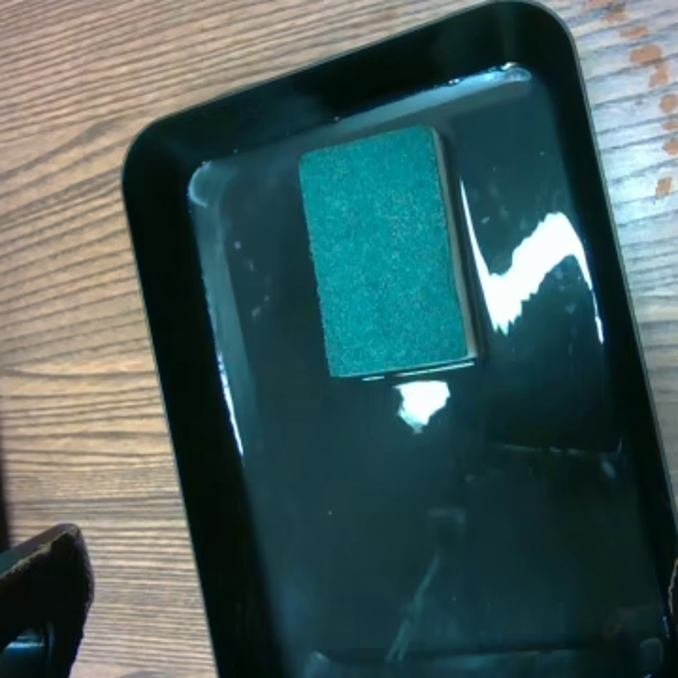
the green sponge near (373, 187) forward distance from tips along the gripper's axis - 0.166 metres.
alignment offset from the tool axis to the green sponge - Left 0.003 metres; up 0.025 metres.
